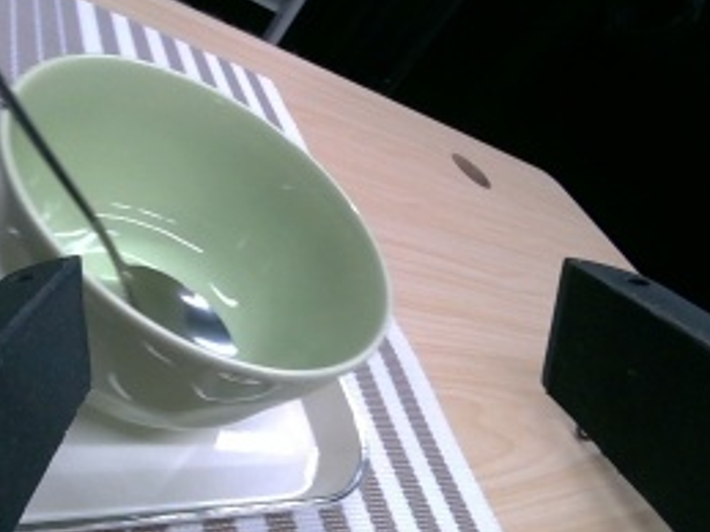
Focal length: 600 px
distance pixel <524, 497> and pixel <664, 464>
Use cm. 21.8 cm
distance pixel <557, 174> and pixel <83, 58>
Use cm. 166.2 cm
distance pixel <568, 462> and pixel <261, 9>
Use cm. 234.1 cm
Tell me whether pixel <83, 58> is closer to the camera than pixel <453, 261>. yes
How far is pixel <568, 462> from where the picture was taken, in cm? 33.1 cm
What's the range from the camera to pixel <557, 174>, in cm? 169.4 cm
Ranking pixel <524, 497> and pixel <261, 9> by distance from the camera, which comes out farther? pixel <261, 9>
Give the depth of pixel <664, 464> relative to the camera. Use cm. 8.3 cm
